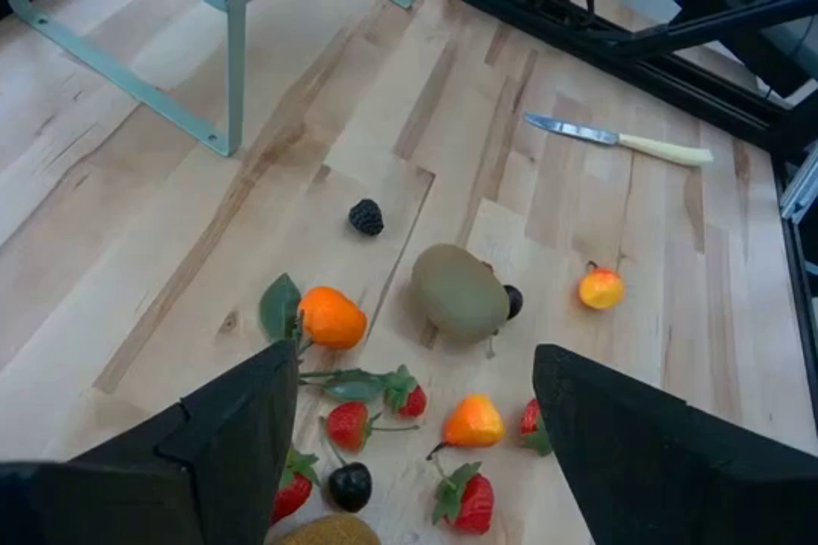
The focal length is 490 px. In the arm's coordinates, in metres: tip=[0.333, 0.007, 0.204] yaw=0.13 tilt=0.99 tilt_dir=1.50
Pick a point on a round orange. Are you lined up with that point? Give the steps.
Round orange: pixel (334, 318)
Spot straight below the gripper: (295, 504)
Gap right in the image ≈ 0.010 m
Gap up in the image ≈ 0.097 m
Image right, in the arm's axes = (cos(yaw), sin(yaw)) = (cos(0.13), sin(0.13)) = (0.992, 0.130)
Image up, in the arm's axes = (-sin(yaw), cos(yaw)) = (-0.130, 0.992)
Move = gap right * image right + gap up * image up = 0.010 * (0.992, 0.130) + 0.097 * (-0.130, 0.992) = (-0.003, 0.098) m
New position = tip + move = (0.333, 0.007) + (-0.003, 0.098) = (0.330, 0.105) m
Distance to move = sqrt((-0.003)^2 + 0.098^2) = 0.098 m
Lined up (within 0.02 m)? 0.098 >= 0.02, so no
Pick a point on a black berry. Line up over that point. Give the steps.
Black berry: pixel (364, 212)
Spot straight below the gripper: (295, 504)
Gap right in the image ≈ 0.030 m
Gap up in the image ≈ 0.195 m
Image right, in the arm's axes = (cos(yaw), sin(yaw)) = (cos(0.13), sin(0.13)) = (0.992, 0.130)
Image up, in the arm's axes = (-sin(yaw), cos(yaw)) = (-0.130, 0.992)
Move = gap right * image right + gap up * image up = 0.030 * (0.992, 0.130) + 0.195 * (-0.130, 0.992) = (0.004, 0.197) m
New position = tip + move = (0.333, 0.007) + (0.004, 0.197) = (0.337, 0.204) m
Distance to move = sqrt(0.004^2 + 0.197^2) = 0.197 m
Lined up before moving (within 0.02 m)? 0.197 >= 0.02, so no
